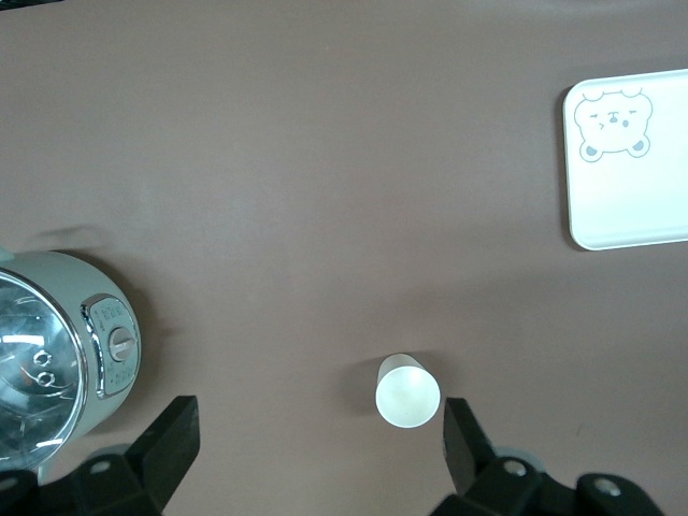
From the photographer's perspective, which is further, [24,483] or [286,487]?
[286,487]

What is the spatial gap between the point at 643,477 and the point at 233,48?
82.1 centimetres

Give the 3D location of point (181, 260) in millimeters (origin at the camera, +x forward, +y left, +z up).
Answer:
(567, 227, 3)

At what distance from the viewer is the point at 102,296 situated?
0.50m

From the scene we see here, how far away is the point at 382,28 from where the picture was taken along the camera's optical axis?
538 millimetres

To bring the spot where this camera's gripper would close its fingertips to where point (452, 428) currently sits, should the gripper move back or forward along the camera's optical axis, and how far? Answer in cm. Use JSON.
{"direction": "back", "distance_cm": 2.6}

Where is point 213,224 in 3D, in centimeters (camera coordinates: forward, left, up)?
(56.2, 18.1, 5.2)

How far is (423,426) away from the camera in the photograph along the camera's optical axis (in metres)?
0.59

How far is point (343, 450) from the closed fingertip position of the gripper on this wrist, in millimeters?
475

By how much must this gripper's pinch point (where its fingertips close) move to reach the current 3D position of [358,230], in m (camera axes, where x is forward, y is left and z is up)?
(0.398, -0.025, 0.105)

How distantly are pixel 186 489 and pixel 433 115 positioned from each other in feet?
2.06

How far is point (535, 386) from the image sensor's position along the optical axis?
1.903ft

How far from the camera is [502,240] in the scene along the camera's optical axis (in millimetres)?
562

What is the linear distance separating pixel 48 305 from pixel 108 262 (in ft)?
0.45

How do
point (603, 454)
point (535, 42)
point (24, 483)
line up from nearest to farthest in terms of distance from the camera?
point (24, 483) → point (535, 42) → point (603, 454)

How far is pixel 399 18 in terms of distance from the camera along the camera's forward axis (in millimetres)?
537

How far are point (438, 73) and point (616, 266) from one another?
354 millimetres

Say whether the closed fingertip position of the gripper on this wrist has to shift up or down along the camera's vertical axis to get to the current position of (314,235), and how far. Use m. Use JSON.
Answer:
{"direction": "up", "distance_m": 0.098}

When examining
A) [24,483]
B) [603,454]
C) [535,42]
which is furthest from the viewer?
[603,454]

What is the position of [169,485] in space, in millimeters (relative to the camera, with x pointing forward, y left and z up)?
(128, 55, -69)

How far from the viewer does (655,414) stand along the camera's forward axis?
58.2cm

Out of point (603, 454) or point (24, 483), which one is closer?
point (24, 483)

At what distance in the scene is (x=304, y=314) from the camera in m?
0.57

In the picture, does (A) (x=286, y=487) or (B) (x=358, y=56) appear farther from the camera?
(A) (x=286, y=487)

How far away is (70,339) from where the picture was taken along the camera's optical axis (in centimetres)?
44.3

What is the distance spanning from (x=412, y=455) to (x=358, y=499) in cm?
10.2

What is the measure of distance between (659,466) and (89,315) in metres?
0.78
